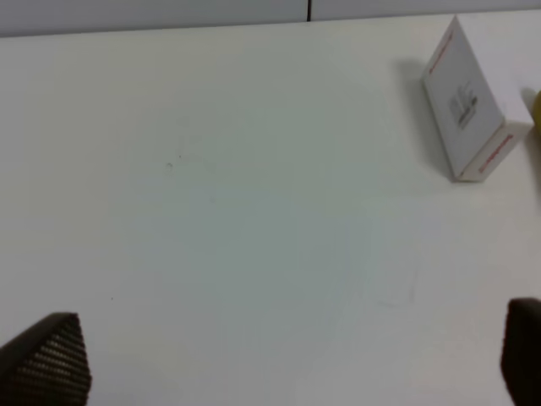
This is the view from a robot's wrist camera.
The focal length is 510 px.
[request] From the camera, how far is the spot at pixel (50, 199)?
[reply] 17.6 inches or so.
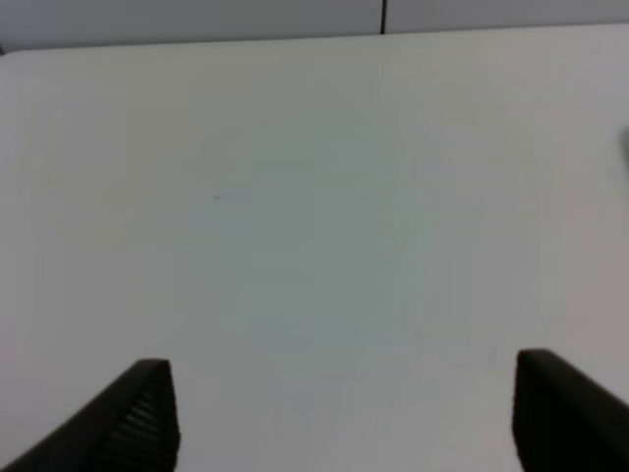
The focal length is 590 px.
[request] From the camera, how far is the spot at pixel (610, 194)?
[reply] 19.0 inches or so.
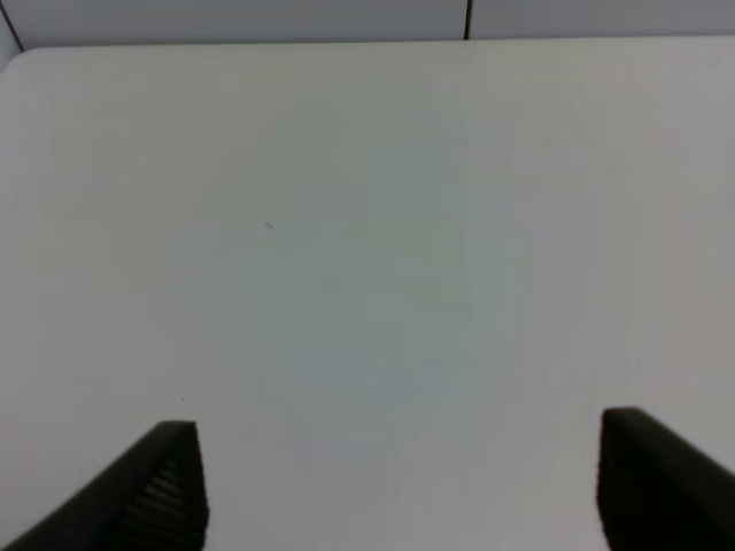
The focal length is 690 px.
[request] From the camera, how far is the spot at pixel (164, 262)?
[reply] 18.2 inches or so.
